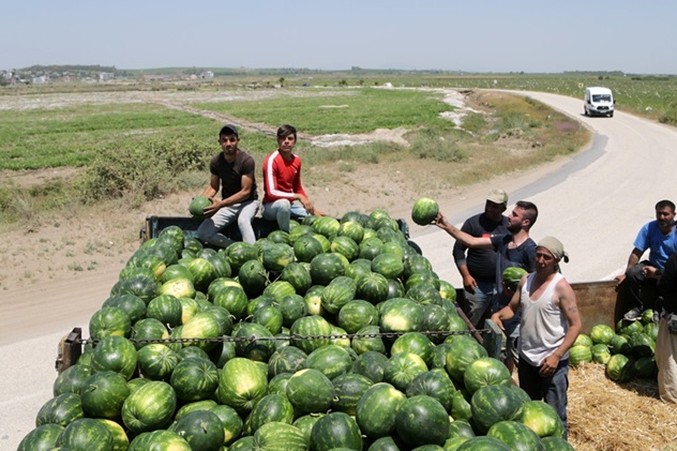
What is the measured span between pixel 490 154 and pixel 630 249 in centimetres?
1593

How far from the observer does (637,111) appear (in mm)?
57516

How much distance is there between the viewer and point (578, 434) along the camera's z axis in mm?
6571

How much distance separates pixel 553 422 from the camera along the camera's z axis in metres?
4.27

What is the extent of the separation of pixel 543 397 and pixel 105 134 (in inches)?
1723

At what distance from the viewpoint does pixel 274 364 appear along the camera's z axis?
194 inches

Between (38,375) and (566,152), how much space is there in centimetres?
2767

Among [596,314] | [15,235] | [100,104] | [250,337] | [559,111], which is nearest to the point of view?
[250,337]

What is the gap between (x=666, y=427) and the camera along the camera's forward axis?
21.7 ft

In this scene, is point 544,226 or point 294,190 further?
point 544,226

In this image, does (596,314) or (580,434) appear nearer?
(580,434)

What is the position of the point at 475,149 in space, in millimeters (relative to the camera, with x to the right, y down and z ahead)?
(6848, -3818, 30829)

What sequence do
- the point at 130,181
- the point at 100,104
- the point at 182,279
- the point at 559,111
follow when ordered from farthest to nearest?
the point at 100,104
the point at 559,111
the point at 130,181
the point at 182,279

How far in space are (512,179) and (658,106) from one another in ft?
175

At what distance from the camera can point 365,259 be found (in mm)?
6830

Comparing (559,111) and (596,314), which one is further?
(559,111)

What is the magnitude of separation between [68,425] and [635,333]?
678 cm

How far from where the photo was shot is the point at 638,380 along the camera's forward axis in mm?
7668

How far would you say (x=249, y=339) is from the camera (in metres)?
5.09

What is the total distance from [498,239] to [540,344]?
1700 millimetres

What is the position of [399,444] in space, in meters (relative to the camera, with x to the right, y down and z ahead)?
(0.40, 1.43, 4.04)

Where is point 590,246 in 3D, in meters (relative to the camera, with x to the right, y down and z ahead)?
(5.77, 0.49, 14.10)

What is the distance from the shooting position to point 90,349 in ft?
16.7
